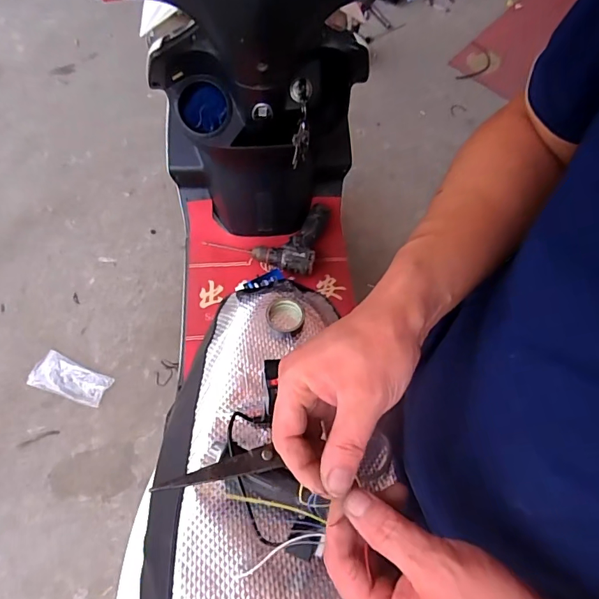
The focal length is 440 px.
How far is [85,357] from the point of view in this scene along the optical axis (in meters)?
1.290

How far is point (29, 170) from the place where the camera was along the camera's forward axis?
1.523 metres

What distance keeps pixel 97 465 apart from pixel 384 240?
1060 millimetres

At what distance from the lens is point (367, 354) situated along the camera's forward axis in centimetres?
26.2

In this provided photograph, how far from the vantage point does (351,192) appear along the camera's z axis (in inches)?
60.09

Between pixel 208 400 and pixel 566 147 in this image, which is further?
pixel 208 400

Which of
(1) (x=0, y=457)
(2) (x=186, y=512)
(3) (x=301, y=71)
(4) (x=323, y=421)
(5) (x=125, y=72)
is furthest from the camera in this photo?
(5) (x=125, y=72)

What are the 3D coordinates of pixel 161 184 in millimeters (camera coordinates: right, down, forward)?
(-500, -415, 1599)

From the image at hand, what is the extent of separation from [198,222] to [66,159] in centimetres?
79.3

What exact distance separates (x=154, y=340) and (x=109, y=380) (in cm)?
17.2

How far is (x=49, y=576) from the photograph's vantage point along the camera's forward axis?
1020mm

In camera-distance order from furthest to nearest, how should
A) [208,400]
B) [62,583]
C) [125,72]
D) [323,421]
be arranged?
[125,72], [62,583], [208,400], [323,421]

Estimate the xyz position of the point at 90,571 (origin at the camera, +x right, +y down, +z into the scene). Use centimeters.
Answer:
(-50.8, 66.2, 103.5)

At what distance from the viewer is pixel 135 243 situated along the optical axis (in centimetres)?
145.3

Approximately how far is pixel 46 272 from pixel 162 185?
0.497 metres

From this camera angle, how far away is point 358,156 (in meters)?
1.626

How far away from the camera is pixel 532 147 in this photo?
341 millimetres

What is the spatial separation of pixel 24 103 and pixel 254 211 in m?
1.157

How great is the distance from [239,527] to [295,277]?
2.241ft

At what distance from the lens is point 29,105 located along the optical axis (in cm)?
160.6

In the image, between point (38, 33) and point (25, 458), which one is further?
point (38, 33)

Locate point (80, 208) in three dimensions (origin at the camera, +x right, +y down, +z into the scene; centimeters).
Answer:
(-74.7, -30.7, 149.5)

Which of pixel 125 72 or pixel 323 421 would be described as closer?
pixel 323 421
